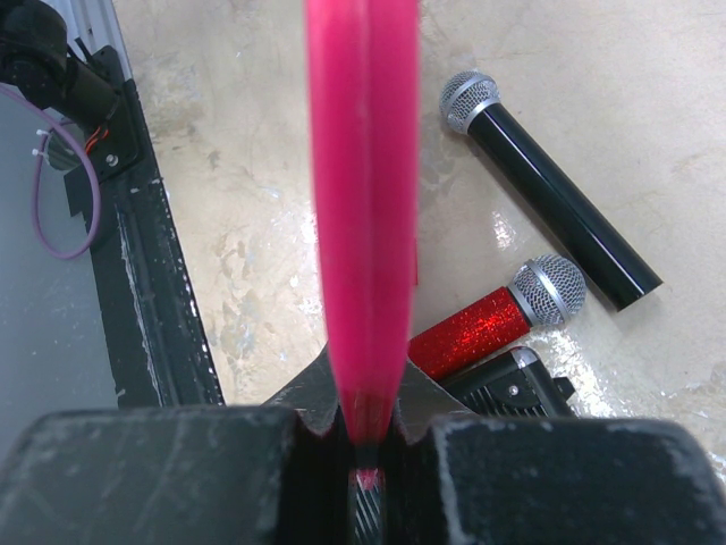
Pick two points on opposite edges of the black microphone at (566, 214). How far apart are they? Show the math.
Physical size ≈ 22.1 cm
Opposite edges: (452, 79), (637, 299)
Apparent size = √((637 - 452)² + (299 - 79)²) = 287 px
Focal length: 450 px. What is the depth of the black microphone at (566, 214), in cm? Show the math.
Distance = focal length × physical size / apparent size = 450 × 22.1 / 287 = 34.7 cm
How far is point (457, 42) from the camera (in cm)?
42.5
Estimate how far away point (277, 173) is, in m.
0.456
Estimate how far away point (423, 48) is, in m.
0.445
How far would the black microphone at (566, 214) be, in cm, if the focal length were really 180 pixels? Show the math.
Distance = focal length × physical size / apparent size = 180 × 22.1 / 287 = 13.9 cm
